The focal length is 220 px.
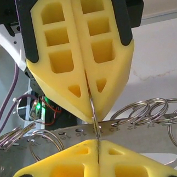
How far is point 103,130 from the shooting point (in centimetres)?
11.8

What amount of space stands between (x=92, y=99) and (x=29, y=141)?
0.053m

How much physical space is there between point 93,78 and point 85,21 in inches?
1.06

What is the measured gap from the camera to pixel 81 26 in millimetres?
98

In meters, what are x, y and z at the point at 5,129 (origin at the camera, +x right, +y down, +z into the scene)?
(-0.184, 0.091, 0.493)

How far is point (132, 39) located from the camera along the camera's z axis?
0.099m

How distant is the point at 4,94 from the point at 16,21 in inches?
17.67

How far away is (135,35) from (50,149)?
1.759 feet

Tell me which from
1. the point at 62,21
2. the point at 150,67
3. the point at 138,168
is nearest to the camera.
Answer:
the point at 138,168

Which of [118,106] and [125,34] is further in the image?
[118,106]

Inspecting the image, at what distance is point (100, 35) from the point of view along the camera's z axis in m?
0.098

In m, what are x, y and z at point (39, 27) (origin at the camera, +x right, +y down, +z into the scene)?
(-0.022, -0.028, 0.098)

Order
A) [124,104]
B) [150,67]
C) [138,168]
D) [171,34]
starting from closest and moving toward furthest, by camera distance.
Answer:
[138,168], [124,104], [150,67], [171,34]

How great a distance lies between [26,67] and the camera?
396mm

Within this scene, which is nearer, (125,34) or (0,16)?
(125,34)

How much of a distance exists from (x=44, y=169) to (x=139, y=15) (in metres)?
0.127

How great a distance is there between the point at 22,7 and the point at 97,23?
3.6 cm

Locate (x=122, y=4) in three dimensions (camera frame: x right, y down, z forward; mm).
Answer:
(16, -40, 100)

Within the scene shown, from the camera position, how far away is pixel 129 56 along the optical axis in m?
0.099

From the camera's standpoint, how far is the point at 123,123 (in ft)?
0.390

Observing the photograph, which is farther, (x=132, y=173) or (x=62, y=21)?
(x=62, y=21)

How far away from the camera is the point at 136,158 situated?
0.076 m

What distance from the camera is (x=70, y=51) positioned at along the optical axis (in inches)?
3.82
